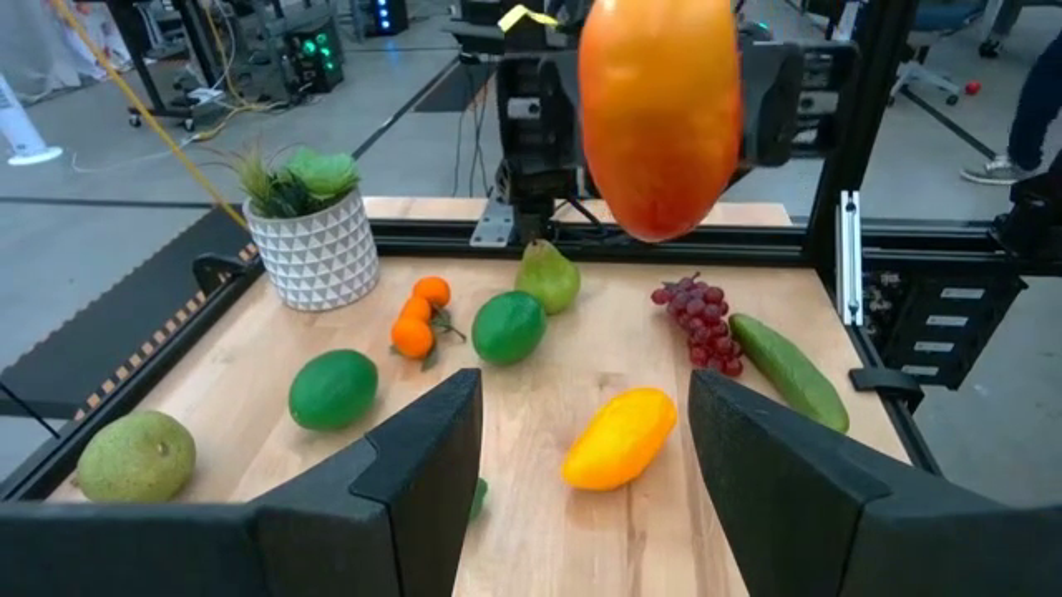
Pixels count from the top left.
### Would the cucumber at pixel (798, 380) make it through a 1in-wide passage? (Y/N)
N

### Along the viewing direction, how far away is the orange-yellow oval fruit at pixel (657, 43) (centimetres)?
17.2cm

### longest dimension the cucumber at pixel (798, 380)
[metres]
0.155m

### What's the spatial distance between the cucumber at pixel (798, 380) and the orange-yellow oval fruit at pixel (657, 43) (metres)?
0.393m

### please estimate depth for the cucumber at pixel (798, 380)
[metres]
0.477m

